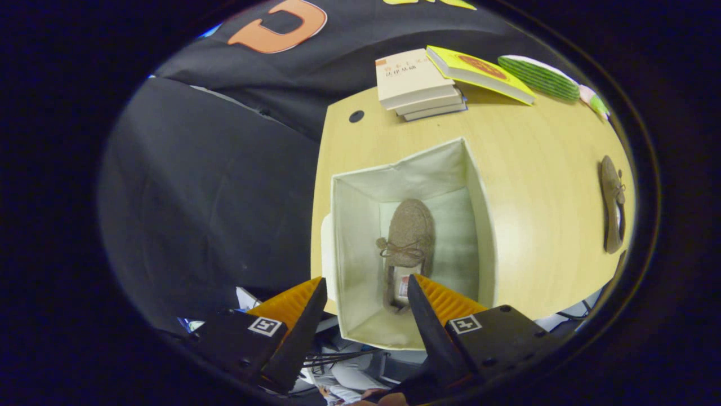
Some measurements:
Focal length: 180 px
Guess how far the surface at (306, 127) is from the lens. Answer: 79.4 cm
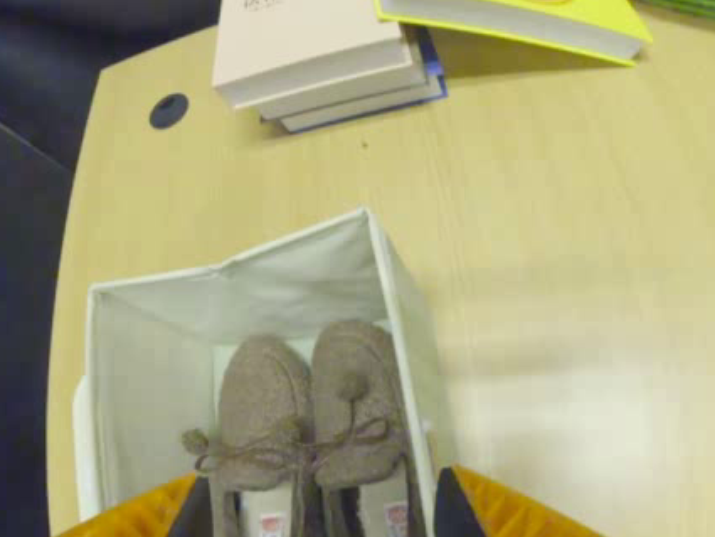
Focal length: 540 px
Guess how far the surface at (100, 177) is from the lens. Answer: 61.2 cm
